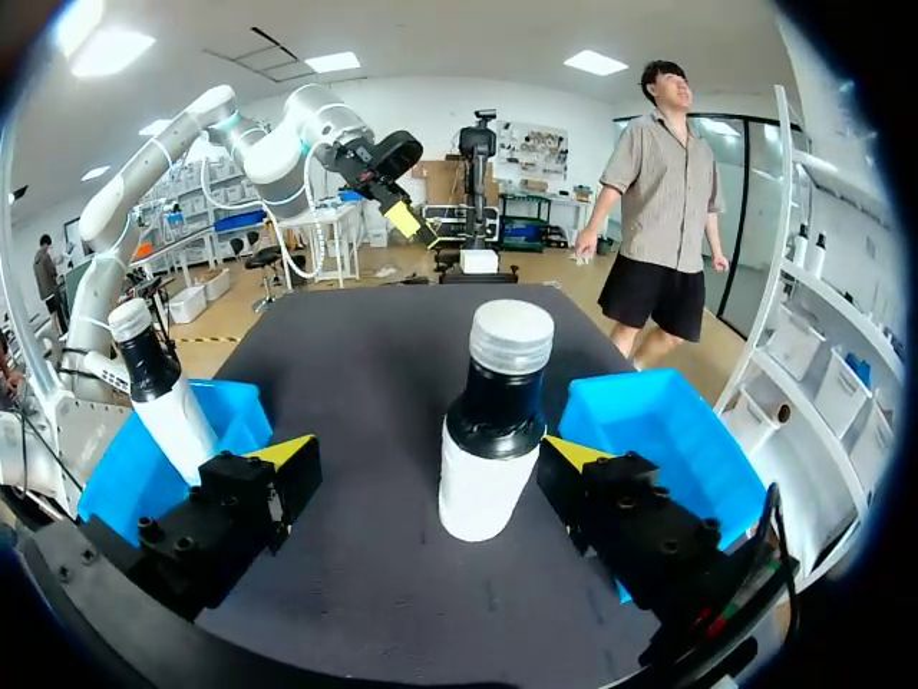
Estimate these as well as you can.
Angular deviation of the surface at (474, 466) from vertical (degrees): 1
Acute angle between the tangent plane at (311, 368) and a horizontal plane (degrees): 0
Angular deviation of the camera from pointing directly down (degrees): 57
